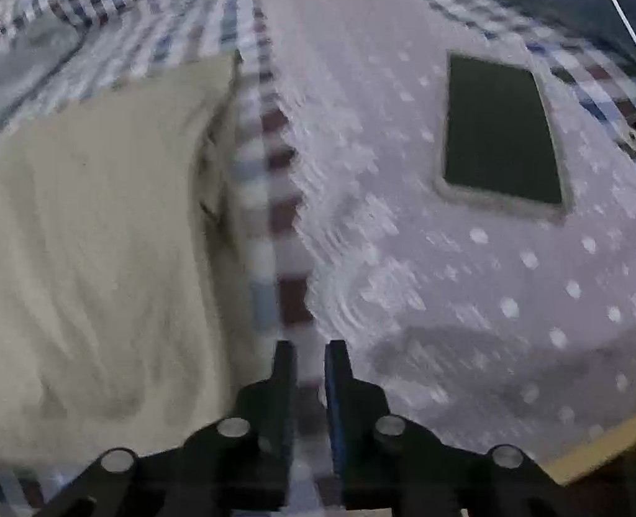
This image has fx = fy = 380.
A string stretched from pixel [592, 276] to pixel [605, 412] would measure 7 cm.
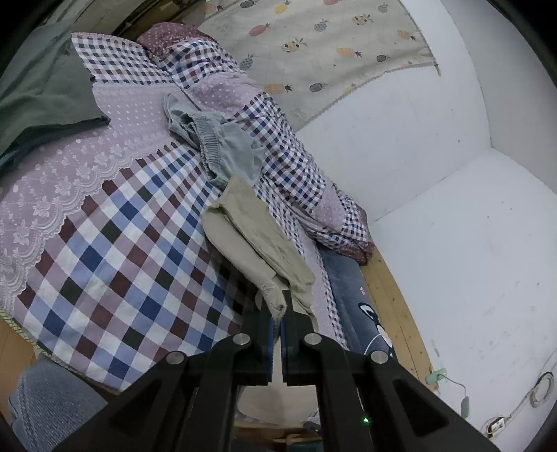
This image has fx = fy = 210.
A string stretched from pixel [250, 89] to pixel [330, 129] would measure 71 cm.
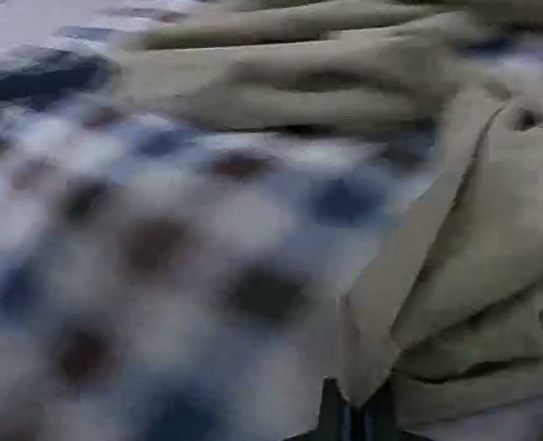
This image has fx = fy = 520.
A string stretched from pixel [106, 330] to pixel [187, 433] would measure 5 cm.
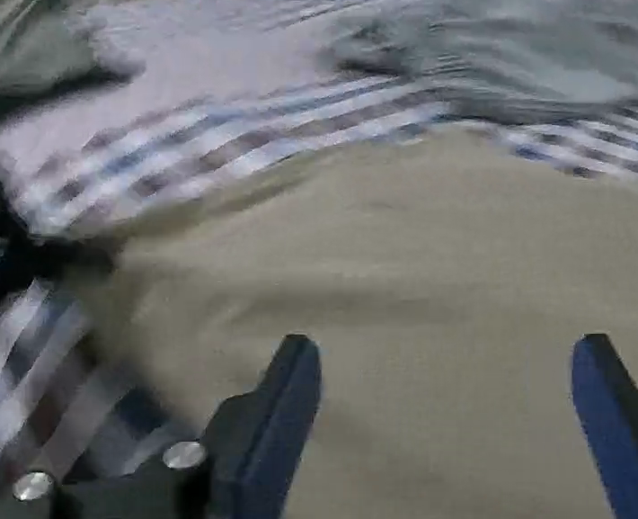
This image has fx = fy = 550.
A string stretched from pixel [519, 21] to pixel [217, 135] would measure 42 cm.
